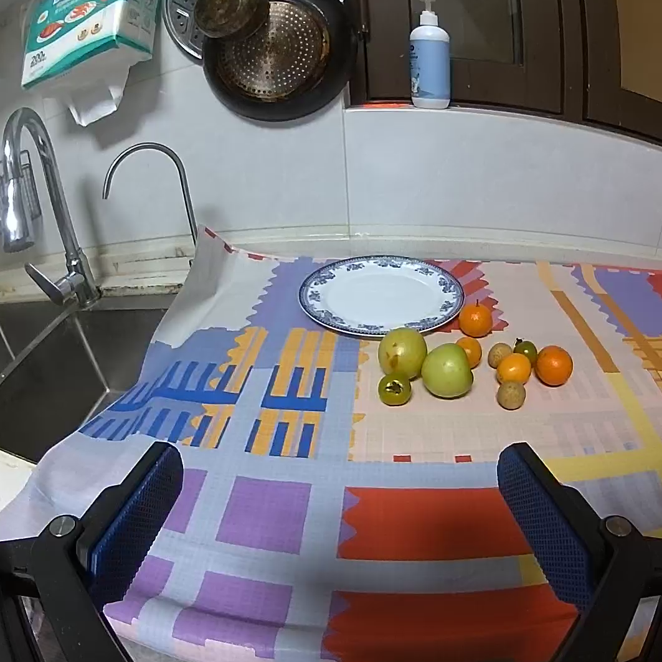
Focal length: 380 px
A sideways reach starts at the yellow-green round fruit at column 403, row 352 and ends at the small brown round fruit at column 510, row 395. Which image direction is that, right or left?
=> right
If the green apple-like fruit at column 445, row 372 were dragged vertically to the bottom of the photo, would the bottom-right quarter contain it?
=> yes
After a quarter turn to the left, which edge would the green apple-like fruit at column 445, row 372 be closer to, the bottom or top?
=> top
